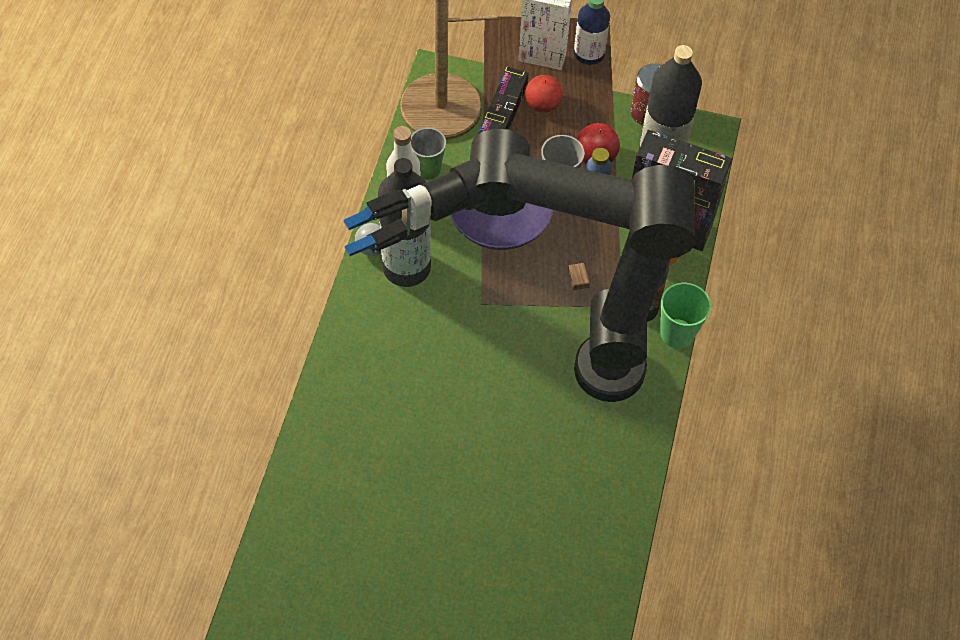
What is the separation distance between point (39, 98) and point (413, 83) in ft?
4.892

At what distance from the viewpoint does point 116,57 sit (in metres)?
3.996

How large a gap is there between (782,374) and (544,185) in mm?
1505

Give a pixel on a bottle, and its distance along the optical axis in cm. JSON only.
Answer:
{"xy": [592, 32], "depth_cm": 283.4}

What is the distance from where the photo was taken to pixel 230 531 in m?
3.319

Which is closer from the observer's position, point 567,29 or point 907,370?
point 567,29

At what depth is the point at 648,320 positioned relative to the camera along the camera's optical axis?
2622 mm

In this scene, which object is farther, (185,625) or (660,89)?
(185,625)

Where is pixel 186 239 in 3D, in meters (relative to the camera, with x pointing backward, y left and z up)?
(-3.708, 0.742, 0.203)

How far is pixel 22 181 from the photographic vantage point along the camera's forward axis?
3784 millimetres

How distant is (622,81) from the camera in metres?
3.998

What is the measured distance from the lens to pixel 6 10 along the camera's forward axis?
407.0cm

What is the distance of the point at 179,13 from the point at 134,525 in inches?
59.90

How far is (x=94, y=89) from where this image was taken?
393.9 cm

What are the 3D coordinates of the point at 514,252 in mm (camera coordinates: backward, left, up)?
(-2692, -63, 124)

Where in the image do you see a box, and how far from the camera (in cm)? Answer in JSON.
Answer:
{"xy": [506, 100], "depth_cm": 281.7}

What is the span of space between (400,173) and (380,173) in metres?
0.383

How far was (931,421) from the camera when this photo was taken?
3.502 meters

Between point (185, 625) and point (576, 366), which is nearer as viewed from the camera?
point (576, 366)
